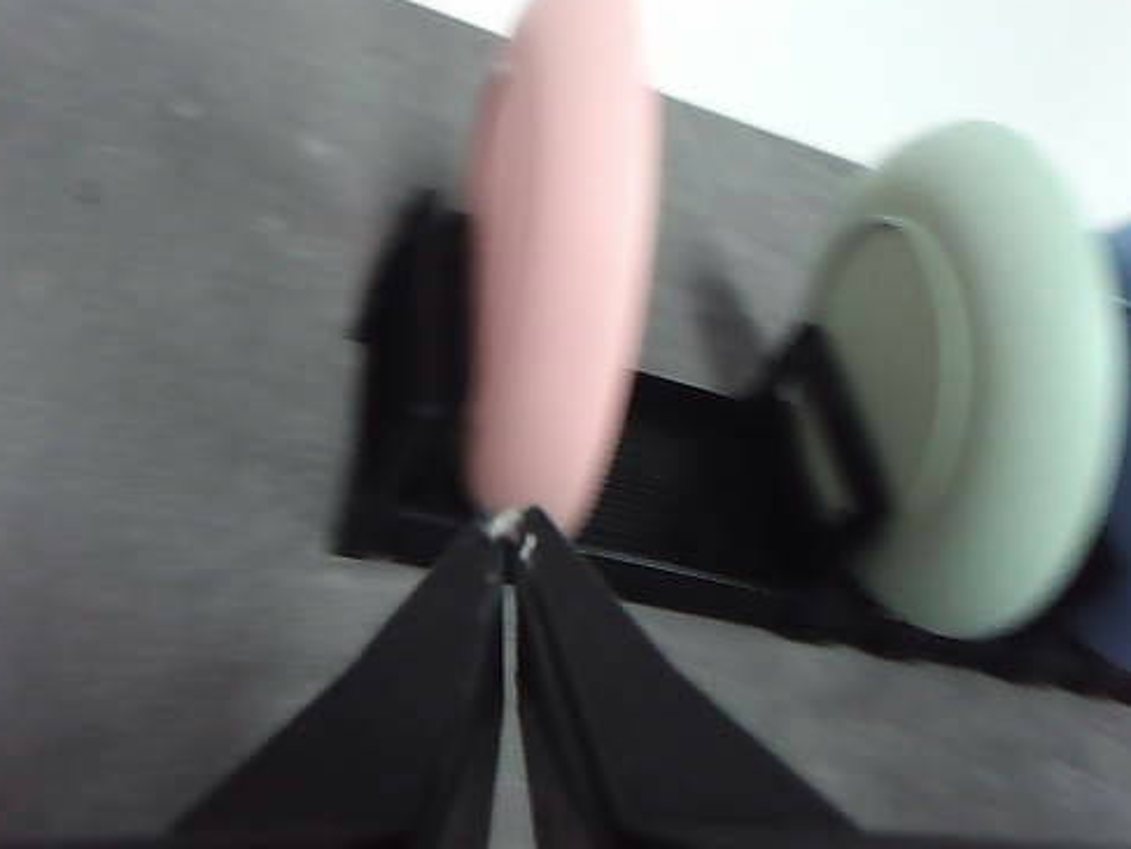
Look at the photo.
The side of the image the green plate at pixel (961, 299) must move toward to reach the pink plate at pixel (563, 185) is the left.
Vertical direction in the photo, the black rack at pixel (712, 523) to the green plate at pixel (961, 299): up.
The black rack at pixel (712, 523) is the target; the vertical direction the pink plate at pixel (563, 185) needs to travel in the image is down.
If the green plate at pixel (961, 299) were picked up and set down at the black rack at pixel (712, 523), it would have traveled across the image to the left.
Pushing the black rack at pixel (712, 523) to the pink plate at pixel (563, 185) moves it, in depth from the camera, closer
